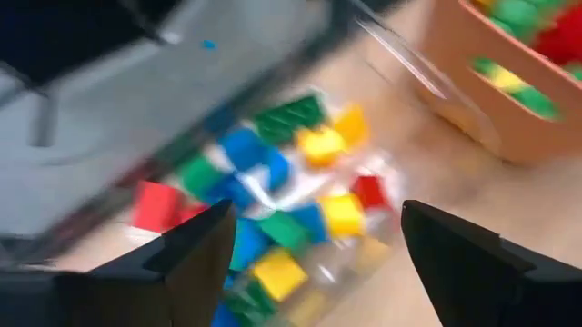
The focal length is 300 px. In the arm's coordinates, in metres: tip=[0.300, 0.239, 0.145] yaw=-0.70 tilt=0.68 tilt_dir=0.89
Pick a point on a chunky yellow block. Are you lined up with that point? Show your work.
Chunky yellow block: pixel (342, 210)
Where the gripper would land if lowered straight down: (310, 243)
Error right in the image ~ 0.025 m
Error up in the image ~ 0.025 m
Image right, in the arm's axes = (cos(yaw), sin(yaw)) = (cos(-0.70), sin(-0.70)) = (0.765, -0.644)
Image up, in the arm's axes = (-sin(yaw), cos(yaw)) = (0.644, 0.765)
Move = error right * image right + error up * image up = 0.025 * (0.765, -0.644) + 0.025 * (0.644, 0.765) = (0.035, 0.003) m
Target = tip + move = (0.300, 0.239) + (0.035, 0.003) = (0.335, 0.242) m
Length of the move = sqrt(0.035**2 + 0.003**2) = 0.035 m
Lined up (within 0.02 m)? 0.035 >= 0.02, so no
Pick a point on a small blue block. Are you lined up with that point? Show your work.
Small blue block: pixel (306, 213)
Where the gripper would land if lowered straight down: (310, 243)
Error right in the image ~ -0.004 m
Error up in the image ~ 0.022 m
Image right, in the arm's axes = (cos(yaw), sin(yaw)) = (cos(-0.70), sin(-0.70)) = (0.765, -0.644)
Image up, in the arm's axes = (-sin(yaw), cos(yaw)) = (0.644, 0.765)
Move = error right * image right + error up * image up = -0.004 * (0.765, -0.644) + 0.022 * (0.644, 0.765) = (0.011, 0.019) m
Target = tip + move = (0.300, 0.239) + (0.011, 0.019) = (0.311, 0.258) m
Length of the move = sqrt(0.011**2 + 0.019**2) = 0.022 m
Lined up (within 0.02 m)? 0.022 >= 0.02, so no
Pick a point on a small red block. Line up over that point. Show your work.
Small red block: pixel (158, 203)
Where the gripper would land if lowered straight down: (310, 243)
Error right in the image ~ -0.120 m
Error up in the image ~ 0.031 m
Image right, in the arm's axes = (cos(yaw), sin(yaw)) = (cos(-0.70), sin(-0.70)) = (0.765, -0.644)
Image up, in the arm's axes = (-sin(yaw), cos(yaw)) = (0.644, 0.765)
Move = error right * image right + error up * image up = -0.120 * (0.765, -0.644) + 0.031 * (0.644, 0.765) = (-0.072, 0.101) m
Target = tip + move = (0.300, 0.239) + (-0.072, 0.101) = (0.228, 0.340) m
Length of the move = sqrt((-0.072)**2 + 0.101**2) = 0.124 m
Lined up already (within 0.02 m)? 0.124 >= 0.02, so no
